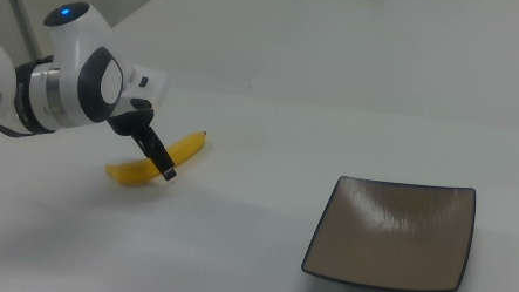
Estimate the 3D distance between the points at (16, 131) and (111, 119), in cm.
15.9
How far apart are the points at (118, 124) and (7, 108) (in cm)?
34.6
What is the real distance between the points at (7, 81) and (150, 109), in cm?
39.8
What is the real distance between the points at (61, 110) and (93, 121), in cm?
4.6
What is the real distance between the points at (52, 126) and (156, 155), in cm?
20.4
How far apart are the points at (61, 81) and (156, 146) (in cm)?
22.7
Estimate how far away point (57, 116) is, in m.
0.99
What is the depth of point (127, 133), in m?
1.16
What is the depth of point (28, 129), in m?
1.01
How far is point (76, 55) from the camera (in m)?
0.99
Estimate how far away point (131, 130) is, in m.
1.15
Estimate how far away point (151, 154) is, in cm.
115.7
